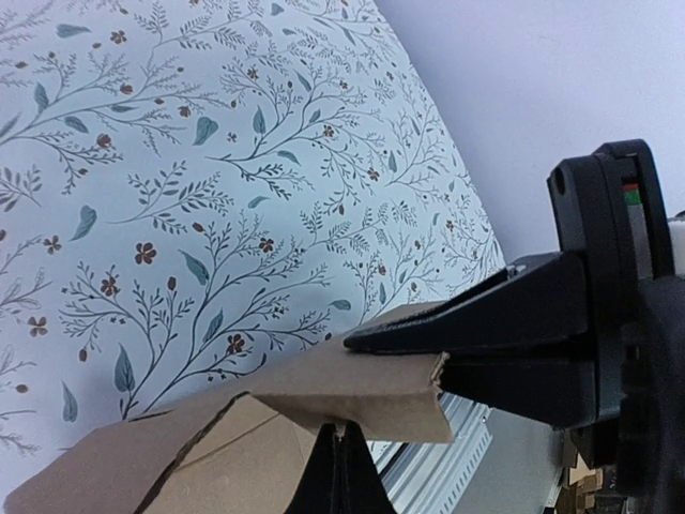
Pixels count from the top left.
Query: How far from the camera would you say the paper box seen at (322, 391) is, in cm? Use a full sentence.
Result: The distance between the lens and the paper box seen at (322, 391) is 9.6 cm.
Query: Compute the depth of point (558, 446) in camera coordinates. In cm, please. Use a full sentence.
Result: From the viewpoint of this photo, point (558, 446) is 67.8 cm away.
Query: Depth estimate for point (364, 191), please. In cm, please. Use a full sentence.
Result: From where the picture was taken, point (364, 191) is about 41.0 cm away.
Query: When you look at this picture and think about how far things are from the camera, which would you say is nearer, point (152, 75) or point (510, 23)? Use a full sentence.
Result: Comparing how far point (152, 75) and point (510, 23) are from the camera, the nearer is point (152, 75).
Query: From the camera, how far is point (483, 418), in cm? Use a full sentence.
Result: The estimated depth of point (483, 418) from the camera is 46.8 cm.
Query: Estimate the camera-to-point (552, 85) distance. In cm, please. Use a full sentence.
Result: Measured from the camera, point (552, 85) is 50.6 cm away.
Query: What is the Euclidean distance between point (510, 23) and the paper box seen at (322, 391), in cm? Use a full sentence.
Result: distance from point (510, 23) to the paper box seen at (322, 391) is roughly 67.0 cm
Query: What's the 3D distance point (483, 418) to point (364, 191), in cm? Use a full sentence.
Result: Point (483, 418) and point (364, 191) are 36.6 cm apart.
